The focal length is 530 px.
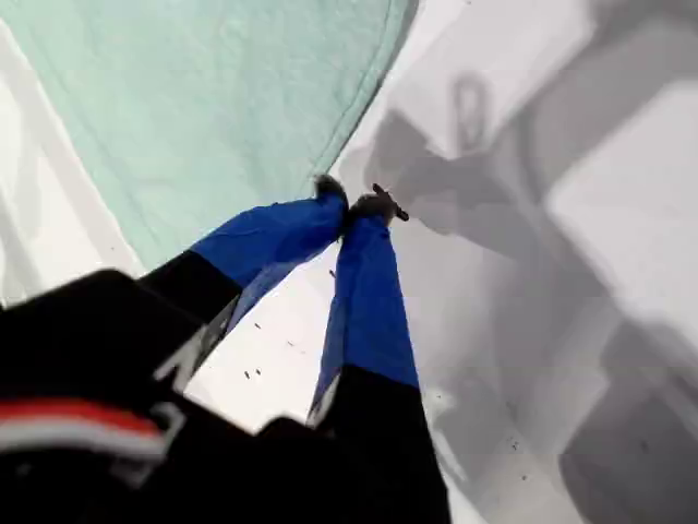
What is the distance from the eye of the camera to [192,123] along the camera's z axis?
232mm

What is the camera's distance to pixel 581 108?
0.434 ft

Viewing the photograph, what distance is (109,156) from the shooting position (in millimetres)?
299

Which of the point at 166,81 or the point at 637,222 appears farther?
the point at 166,81

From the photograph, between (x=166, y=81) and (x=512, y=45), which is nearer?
(x=512, y=45)

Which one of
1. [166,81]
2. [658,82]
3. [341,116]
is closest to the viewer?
[658,82]

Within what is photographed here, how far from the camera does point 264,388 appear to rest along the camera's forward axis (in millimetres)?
280

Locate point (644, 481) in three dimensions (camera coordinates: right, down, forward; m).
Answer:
(0.087, 0.064, 0.157)

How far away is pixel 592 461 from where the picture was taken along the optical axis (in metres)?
0.165

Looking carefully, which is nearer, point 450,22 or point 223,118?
point 450,22

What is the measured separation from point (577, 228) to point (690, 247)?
0.026 m

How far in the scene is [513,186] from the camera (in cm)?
15.1

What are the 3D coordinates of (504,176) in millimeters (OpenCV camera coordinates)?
(45, -24, 152)

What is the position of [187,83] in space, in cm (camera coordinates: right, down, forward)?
(-6.6, -7.4, 22.4)

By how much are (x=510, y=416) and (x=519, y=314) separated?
3.8 centimetres

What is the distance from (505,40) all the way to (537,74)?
0.47 inches

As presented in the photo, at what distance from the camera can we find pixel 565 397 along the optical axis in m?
0.165

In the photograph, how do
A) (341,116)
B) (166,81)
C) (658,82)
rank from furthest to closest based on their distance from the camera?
1. (166,81)
2. (341,116)
3. (658,82)

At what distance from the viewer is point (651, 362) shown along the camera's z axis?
0.476ft

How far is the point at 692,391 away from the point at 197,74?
0.201 m

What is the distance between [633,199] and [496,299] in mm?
51

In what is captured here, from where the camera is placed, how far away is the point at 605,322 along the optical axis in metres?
0.149

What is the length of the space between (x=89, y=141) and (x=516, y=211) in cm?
25.6
